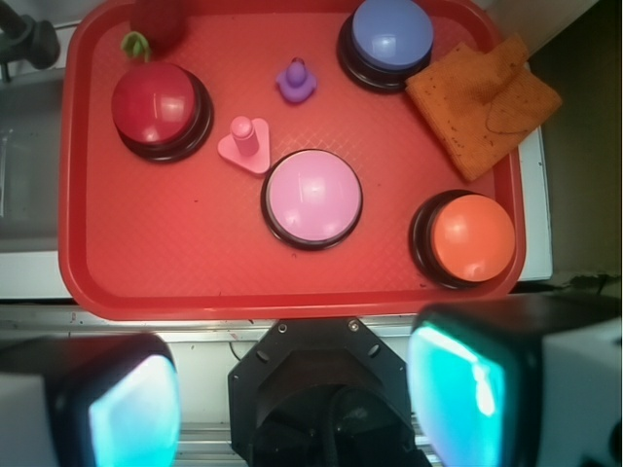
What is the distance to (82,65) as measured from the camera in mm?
278

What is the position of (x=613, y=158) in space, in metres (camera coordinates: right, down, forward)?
(0.247, -0.062, 0.222)

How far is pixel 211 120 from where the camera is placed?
0.279 metres

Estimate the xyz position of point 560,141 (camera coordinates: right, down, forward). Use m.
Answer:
(0.245, -0.090, 0.277)

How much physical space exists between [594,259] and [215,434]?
0.360m

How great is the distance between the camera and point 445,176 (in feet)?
0.933

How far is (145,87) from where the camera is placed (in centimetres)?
24.8

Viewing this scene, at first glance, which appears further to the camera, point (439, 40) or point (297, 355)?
point (439, 40)

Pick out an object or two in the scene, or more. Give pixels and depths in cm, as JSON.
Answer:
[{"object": "red plush strawberry", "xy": [158, 21], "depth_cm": 25.7}]

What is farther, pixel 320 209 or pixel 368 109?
pixel 368 109

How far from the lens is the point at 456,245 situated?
0.243m

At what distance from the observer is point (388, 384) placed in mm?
257

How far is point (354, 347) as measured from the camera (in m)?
0.259

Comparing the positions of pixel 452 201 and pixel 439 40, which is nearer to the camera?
pixel 452 201

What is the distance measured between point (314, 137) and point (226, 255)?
129 millimetres

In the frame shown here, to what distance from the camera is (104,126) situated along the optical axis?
0.282m

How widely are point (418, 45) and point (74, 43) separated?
30.9cm

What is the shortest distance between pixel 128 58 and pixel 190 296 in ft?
0.749
